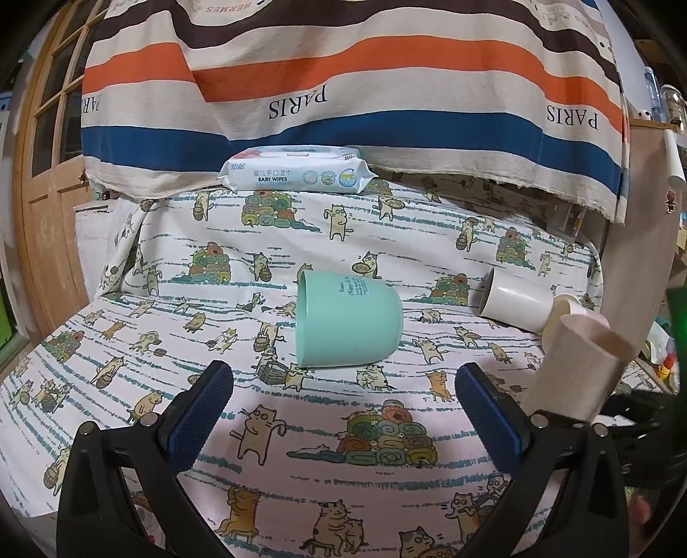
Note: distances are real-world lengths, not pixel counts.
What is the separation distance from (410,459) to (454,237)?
313mm

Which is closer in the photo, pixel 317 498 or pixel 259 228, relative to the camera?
pixel 317 498

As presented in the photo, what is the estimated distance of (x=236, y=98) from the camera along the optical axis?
0.318 m

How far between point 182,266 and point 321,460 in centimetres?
35.2

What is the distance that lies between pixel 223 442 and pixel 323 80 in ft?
1.605

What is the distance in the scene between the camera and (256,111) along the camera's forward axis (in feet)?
1.148

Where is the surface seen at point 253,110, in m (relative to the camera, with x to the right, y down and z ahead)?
(-0.145, -0.290, 0.347)

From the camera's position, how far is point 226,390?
10.0 centimetres

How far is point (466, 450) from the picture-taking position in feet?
0.538

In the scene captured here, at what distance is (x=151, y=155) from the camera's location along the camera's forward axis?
0.911 feet

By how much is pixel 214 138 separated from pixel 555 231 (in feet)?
2.094

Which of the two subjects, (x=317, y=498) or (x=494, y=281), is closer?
(x=317, y=498)

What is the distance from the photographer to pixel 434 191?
0.444 m

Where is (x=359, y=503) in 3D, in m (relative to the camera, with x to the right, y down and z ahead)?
(0.011, 0.138, 0.126)

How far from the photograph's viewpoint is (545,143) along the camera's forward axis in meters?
0.315

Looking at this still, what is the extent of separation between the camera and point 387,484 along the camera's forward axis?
14.0 cm

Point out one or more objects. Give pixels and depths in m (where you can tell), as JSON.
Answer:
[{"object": "wooden door", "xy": [48, 172]}, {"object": "striped hanging cloth", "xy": [344, 77], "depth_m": 0.322}, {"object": "cat-print cloth", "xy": [301, 472], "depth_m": 0.145}, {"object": "white cup", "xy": [516, 302], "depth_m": 0.327}, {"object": "mint-green cup", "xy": [348, 319], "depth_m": 0.212}]

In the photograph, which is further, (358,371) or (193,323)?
(193,323)
